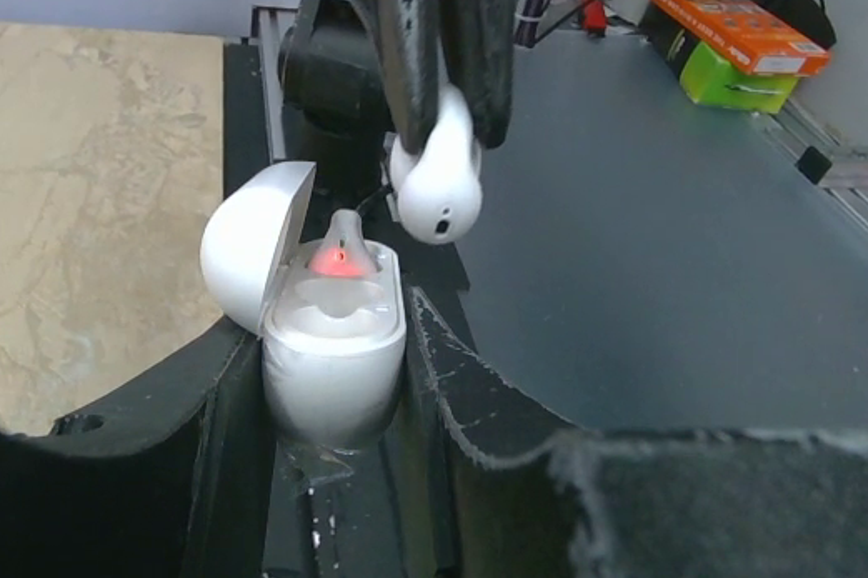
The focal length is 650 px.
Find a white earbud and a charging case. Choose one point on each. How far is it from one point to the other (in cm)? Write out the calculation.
White earbud: pixel (437, 184), depth ≈ 9.5 cm
Charging case: pixel (329, 325), depth ≈ 10.5 cm
Difference across the image ≈ 2.8 cm
Depth difference = 10.5 - 9.5 = 1.0 cm
Straight-line distance = sqrt(difference across the image^2 + depth difference^2) = sqrt(2.8^2 + 1.0^2) = 3.0 cm
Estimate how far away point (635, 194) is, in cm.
55.6
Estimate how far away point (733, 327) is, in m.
0.454
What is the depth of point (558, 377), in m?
0.395
